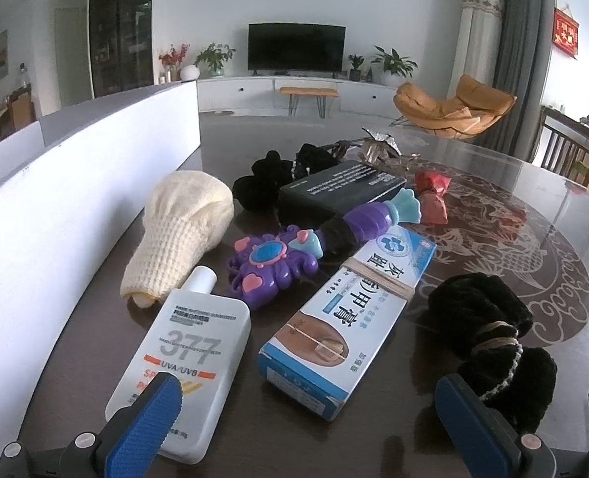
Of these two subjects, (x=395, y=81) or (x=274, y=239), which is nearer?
(x=274, y=239)

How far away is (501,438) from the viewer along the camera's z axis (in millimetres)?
55

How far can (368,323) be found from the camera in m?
0.152

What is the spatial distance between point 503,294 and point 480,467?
4.57 inches

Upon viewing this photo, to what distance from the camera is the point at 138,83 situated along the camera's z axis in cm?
269.1

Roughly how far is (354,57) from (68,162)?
3.027m

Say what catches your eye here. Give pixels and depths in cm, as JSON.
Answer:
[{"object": "black scrunchie", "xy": [491, 341], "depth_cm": 12.4}, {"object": "cream knitted cover", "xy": [185, 222], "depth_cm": 20.8}, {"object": "purple toy wand", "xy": [308, 247], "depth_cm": 20.3}, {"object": "white sunscreen bottle", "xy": [185, 361], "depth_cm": 13.8}, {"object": "black box", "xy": [338, 186], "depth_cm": 26.2}, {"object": "blue-and-white medicine box", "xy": [348, 321], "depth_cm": 15.2}]

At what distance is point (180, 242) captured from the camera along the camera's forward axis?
0.649 ft

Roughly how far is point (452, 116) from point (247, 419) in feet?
6.614

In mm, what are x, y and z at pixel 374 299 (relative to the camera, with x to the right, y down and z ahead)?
(45, 33, 165)

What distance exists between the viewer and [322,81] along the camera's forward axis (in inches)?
102.92

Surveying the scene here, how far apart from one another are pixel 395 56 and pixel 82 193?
3045mm

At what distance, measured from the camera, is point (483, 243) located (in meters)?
0.245

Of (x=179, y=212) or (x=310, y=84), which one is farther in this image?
(x=310, y=84)

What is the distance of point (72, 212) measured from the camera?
0.178 meters

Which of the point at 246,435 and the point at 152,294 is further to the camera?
the point at 152,294

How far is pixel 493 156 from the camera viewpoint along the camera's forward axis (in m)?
0.522

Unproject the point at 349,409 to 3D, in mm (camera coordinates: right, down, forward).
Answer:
(28, 86, 137)
